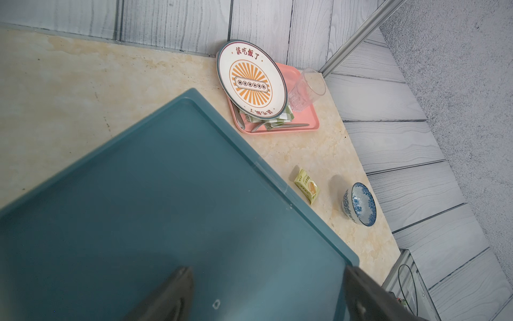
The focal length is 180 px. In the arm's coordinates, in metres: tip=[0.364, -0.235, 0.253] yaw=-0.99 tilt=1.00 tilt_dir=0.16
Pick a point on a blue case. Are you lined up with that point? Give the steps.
Blue case: pixel (234, 235)
Going straight down, the gripper lands at: (180, 257)
Offset right in the picture ~ -0.008 m (as if seen from straight overhead; perspective puts the point's pixel right of the landing spot)
Offset up in the picture ~ 0.017 m
Picture right, in the arm's axes = (cos(yaw), sin(yaw)) = (cos(-0.99), sin(-0.99)) = (0.549, -0.836)
Picture up, in the arm's axes = (-sin(yaw), cos(yaw)) = (0.836, 0.549)
Move = offset right * picture right + offset up * picture up = -0.008 * (0.549, -0.836) + 0.017 * (0.836, 0.549) = (0.010, 0.016) m
Goal = tip + move = (0.364, -0.235) + (0.010, 0.016) = (0.374, -0.219) m
Length of the move = sqrt(0.010**2 + 0.016**2) = 0.019 m
Lined up (within 0.02 m)? 0.019 < 0.02, so yes
